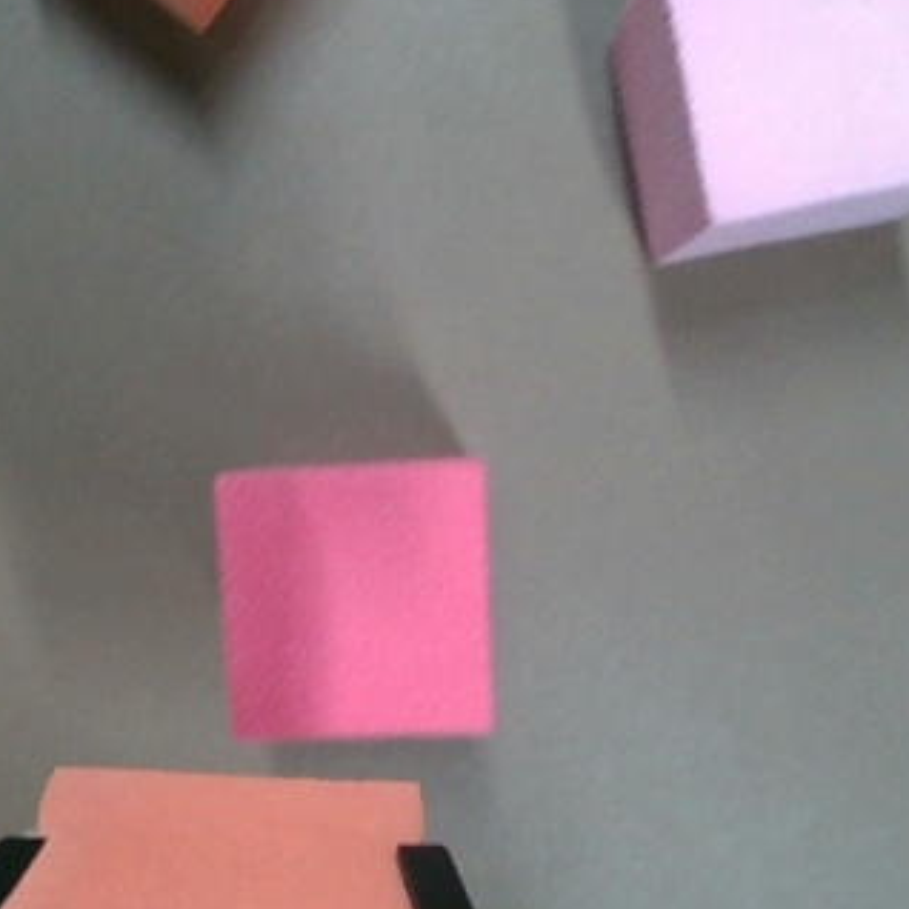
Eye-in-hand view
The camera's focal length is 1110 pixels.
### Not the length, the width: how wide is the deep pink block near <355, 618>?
5.8 centimetres.

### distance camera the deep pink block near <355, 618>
24.4 centimetres.

